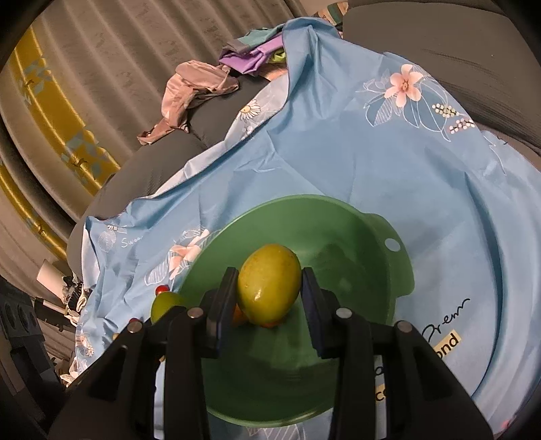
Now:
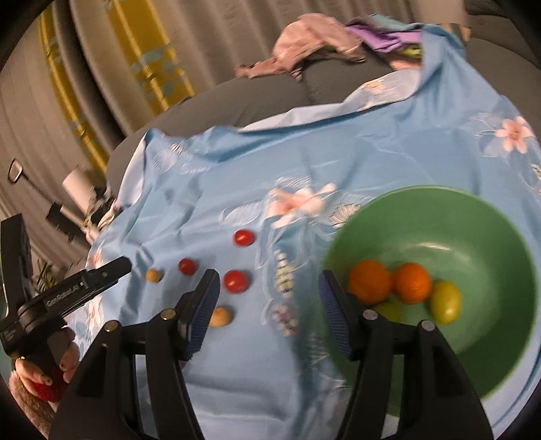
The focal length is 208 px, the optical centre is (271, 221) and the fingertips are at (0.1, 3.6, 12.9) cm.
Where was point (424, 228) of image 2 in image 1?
[271, 241]
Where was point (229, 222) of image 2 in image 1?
[151, 283]
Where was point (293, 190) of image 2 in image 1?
[188, 241]
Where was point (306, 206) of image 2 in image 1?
[188, 255]
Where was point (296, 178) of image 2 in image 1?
[192, 229]
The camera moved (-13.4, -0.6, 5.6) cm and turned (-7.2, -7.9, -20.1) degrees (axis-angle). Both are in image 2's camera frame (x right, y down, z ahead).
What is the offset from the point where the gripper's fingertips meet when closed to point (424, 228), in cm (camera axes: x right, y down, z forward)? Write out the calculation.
Match in image 1: (271, 241)
Lens distortion: too large to triangulate
Estimated depth: about 18.4 cm
Right of the camera: about 16.9 cm
Down from the camera: about 0.7 cm
From the fingertips = (right, down, depth) - fingertips = (16.9, 0.7, 18.4) - (0.1, 3.6, 12.9) = (16.8, -2.9, 5.5) cm
Would closing now pinch that exact spot? no
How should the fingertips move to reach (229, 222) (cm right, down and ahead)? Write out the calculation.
Match in image 1: (151, 283)
Lens distortion: too large to triangulate
Estimated depth: about 32.2 cm
Right of the camera = (x - centre x) * depth / focal length = (229 - 271) * 32.2 / 208 = -6.5 cm
Down from the camera = (y - centre y) * depth / focal length = (222 - 221) * 32.2 / 208 = 0.2 cm
From the fingertips = (right, down, depth) - fingertips = (-6.5, 0.2, 32.2) - (0.1, 3.6, 12.9) = (-6.6, -3.4, 19.3) cm
Would closing now pinch that exact spot? no
